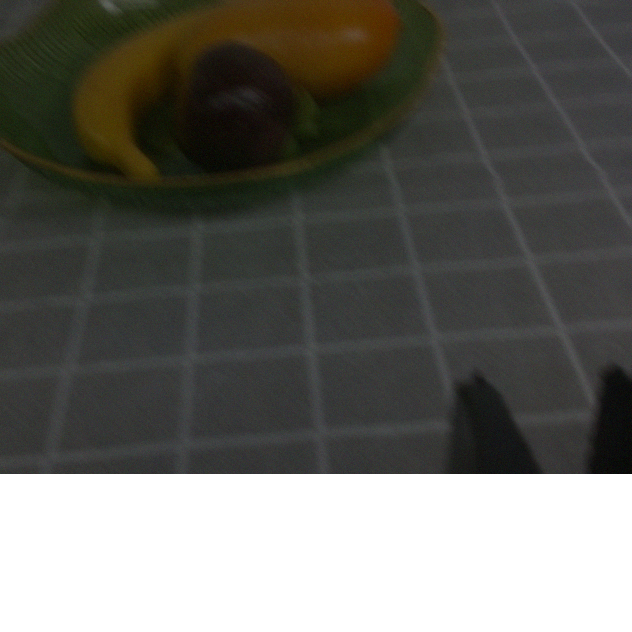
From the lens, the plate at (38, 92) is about 41 centimeters away.
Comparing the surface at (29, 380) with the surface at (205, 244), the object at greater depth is the surface at (205, 244).
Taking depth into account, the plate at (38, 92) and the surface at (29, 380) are 20 centimeters apart.
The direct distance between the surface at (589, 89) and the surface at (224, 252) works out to 23 centimeters.
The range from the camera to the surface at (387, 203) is 34 centimeters.
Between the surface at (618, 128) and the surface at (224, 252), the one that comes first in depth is the surface at (224, 252).
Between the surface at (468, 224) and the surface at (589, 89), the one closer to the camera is the surface at (468, 224).
